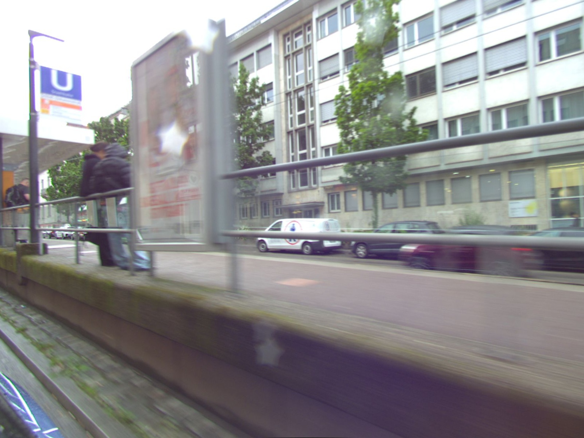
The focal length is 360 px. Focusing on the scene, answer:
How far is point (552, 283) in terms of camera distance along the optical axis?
8.01m

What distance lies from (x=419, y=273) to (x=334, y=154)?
29.4 ft

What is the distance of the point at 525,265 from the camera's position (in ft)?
30.3

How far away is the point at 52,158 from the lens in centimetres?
1186

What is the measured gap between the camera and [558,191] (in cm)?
125

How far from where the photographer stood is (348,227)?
199 cm

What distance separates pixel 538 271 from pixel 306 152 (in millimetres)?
9437

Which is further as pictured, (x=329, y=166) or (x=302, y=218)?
(x=302, y=218)

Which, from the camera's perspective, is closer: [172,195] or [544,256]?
[172,195]

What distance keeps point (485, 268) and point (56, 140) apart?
11993 millimetres

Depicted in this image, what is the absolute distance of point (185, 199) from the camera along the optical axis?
3060mm

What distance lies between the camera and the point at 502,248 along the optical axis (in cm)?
962

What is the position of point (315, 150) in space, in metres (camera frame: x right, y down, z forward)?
(0.13, -0.35, 1.90)

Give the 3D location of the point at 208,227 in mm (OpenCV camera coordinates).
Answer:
(-640, 60, 2829)

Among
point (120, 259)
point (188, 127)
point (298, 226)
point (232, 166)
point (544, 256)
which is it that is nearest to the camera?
point (298, 226)

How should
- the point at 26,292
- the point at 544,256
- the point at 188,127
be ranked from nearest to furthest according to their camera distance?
the point at 188,127 < the point at 26,292 < the point at 544,256

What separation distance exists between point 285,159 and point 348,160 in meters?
0.40

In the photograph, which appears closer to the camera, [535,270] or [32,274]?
[32,274]

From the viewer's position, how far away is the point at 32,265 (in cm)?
583

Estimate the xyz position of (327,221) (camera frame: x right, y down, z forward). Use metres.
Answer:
(0.21, 0.01, 2.11)

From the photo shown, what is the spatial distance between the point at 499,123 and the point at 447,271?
10172 millimetres

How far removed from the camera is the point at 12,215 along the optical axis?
9722 millimetres

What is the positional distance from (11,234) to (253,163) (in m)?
10.1
